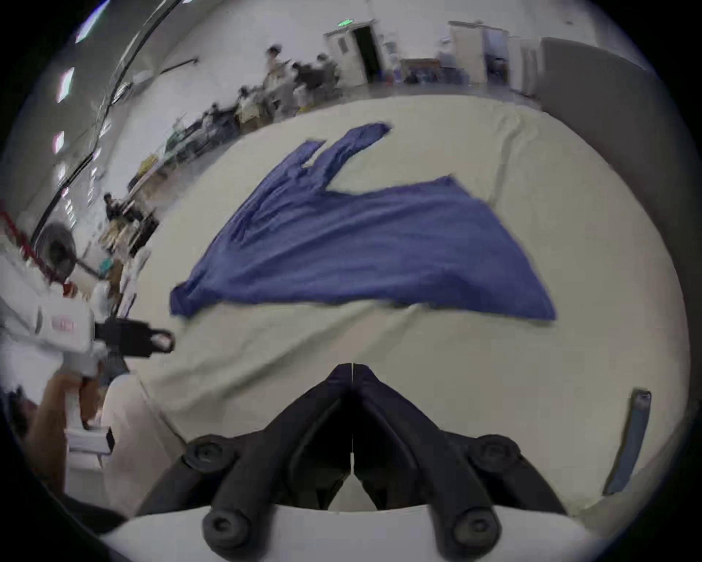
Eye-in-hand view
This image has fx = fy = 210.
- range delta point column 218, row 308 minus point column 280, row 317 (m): 0.037
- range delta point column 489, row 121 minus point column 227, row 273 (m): 0.141
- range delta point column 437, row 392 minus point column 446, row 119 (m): -0.310
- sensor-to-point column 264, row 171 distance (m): 0.505
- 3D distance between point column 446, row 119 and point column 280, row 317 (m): 0.708
